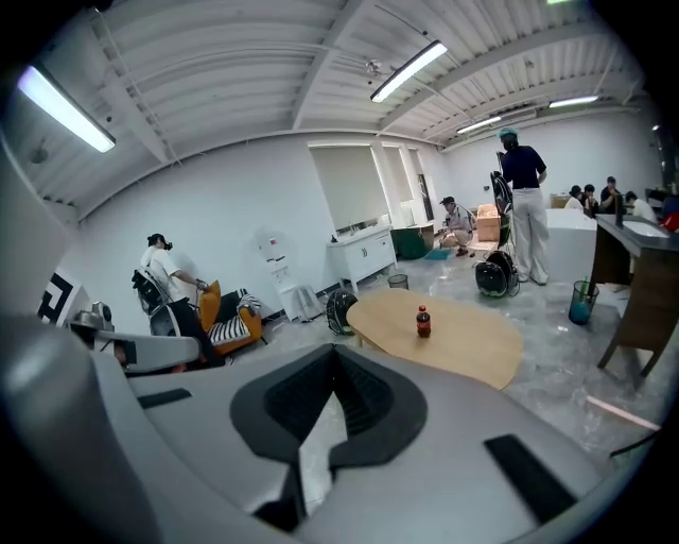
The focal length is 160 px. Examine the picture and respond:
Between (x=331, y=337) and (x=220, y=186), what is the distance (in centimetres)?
249.0

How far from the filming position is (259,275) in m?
2.22

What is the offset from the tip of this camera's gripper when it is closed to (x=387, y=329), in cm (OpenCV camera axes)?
(28.5, 28.0, 70.8)

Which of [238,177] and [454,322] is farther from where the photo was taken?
[238,177]

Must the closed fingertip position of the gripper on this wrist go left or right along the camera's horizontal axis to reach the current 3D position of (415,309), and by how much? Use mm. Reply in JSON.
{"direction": "right", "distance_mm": 481}

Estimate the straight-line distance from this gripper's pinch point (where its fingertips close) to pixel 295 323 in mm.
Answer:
2178

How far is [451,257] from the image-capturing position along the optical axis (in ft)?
8.14

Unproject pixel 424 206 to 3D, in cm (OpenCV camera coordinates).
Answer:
(252.6, -175.5, 407.7)

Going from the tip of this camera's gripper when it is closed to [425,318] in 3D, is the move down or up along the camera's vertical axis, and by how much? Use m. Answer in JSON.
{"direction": "down", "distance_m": 0.166}

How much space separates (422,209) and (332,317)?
3.87 meters

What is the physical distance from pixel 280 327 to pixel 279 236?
1321mm

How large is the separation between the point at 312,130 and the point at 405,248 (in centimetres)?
272.6

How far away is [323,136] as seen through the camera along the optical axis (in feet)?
8.05

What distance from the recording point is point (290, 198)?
7.620 ft

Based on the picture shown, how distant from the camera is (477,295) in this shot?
1.37 meters

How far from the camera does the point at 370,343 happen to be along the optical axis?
2.720 ft

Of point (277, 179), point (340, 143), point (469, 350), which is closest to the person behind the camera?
point (469, 350)

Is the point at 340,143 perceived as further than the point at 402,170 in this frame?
No

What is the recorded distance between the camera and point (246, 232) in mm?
2089

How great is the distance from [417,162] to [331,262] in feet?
13.10

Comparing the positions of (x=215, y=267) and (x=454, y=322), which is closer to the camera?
(x=454, y=322)

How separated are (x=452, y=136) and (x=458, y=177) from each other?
1.40 meters

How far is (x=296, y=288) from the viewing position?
6.969 ft

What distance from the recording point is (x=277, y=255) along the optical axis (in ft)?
6.87

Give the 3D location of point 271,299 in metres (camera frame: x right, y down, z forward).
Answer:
(-0.990, 0.469, 2.320)

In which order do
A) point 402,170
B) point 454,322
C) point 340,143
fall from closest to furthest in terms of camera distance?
point 454,322 < point 340,143 < point 402,170

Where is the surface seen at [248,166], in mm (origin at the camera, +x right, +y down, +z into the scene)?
(-1305, -1522, 1991)
